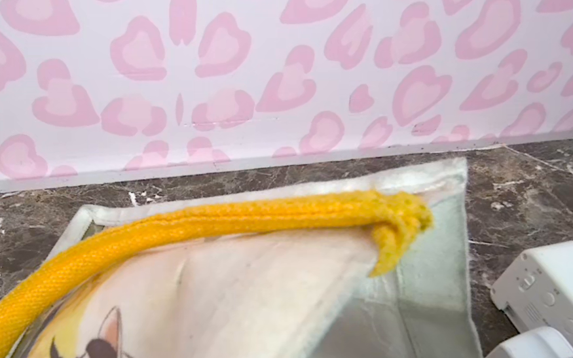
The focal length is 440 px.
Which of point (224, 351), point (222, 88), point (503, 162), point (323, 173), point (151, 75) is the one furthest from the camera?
point (503, 162)

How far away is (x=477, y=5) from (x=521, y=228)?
23.6 centimetres

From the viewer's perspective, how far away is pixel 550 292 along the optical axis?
16.53 inches

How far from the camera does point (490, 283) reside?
495 millimetres

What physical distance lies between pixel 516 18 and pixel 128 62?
44.4 centimetres

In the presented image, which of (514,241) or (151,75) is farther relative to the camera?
(514,241)

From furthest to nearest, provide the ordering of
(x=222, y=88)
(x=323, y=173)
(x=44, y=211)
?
(x=323, y=173) > (x=222, y=88) > (x=44, y=211)

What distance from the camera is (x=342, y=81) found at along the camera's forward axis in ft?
1.899

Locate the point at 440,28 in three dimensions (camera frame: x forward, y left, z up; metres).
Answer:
(0.585, -0.161, 0.150)

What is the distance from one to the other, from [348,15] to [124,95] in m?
0.253

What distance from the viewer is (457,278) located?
21.3cm

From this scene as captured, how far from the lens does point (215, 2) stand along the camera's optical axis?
18.30 inches

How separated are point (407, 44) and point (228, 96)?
210 millimetres

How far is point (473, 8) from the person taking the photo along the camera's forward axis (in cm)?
58.5

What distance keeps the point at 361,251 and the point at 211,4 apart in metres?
0.411

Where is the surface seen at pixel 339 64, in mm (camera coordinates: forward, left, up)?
(562, -53, 118)

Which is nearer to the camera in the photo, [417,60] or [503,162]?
[417,60]

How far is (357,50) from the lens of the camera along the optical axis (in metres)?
0.562

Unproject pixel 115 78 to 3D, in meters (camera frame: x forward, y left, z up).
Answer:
(0.467, 0.184, 0.102)

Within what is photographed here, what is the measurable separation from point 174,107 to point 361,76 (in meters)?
0.225

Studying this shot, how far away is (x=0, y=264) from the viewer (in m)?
0.374

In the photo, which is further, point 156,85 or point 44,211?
point 156,85

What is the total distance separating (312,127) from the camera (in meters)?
0.604
